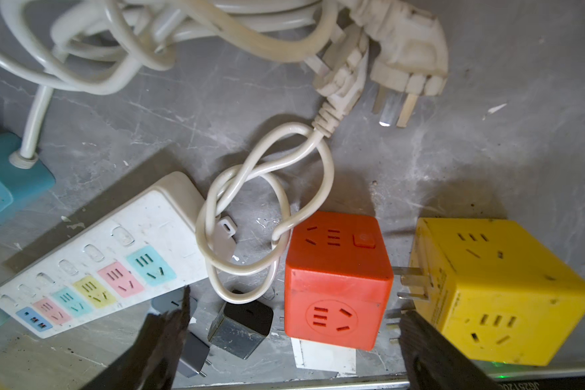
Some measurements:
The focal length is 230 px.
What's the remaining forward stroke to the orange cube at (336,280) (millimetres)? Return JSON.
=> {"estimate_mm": 28}
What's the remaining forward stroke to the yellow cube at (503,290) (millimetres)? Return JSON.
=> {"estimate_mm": 17}
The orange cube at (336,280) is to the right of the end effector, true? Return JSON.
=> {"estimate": true}
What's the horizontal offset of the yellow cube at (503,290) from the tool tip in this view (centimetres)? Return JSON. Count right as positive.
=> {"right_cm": 10}
